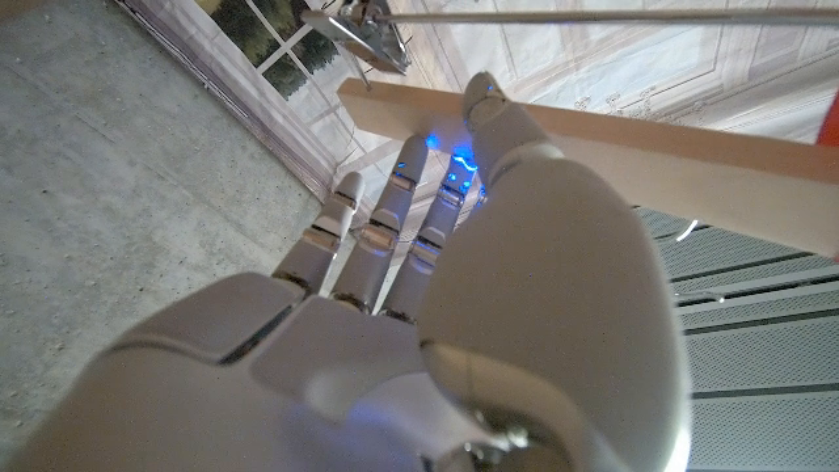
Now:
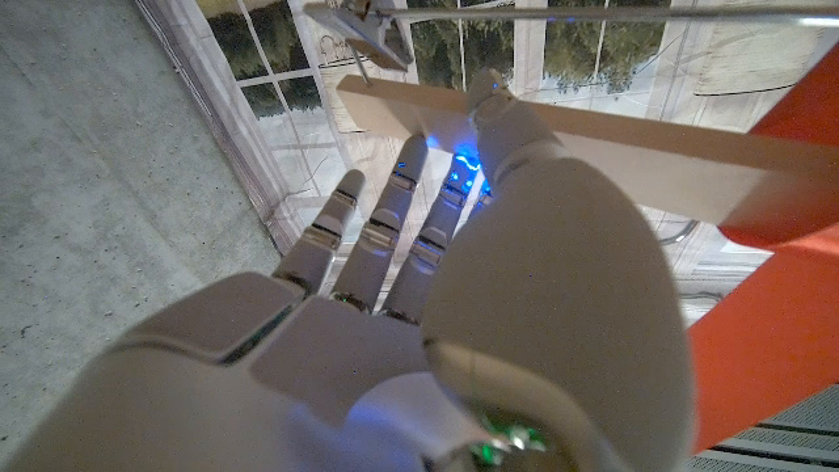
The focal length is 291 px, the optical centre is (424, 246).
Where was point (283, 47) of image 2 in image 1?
[284, 6]
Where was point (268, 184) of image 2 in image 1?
[316, 163]
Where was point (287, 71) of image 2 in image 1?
[296, 32]
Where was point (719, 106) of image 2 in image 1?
out of view
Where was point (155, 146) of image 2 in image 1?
[216, 164]
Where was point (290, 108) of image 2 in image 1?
[310, 72]
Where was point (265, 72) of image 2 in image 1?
[277, 44]
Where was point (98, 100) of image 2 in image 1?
[161, 138]
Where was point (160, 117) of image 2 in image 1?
[210, 136]
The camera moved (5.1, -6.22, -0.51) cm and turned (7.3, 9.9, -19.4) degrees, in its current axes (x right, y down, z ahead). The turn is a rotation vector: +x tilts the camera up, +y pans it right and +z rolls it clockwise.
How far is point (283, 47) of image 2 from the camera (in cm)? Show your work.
Same point in image 1: (284, 6)
Lens distortion: small, but non-square pixels can throw off triangulation
Estimated depth ≈ 50.1 cm
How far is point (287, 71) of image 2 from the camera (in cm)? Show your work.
Same point in image 1: (296, 32)
Lens distortion: small, but non-square pixels can throw off triangulation
Estimated depth ≈ 52.5 cm
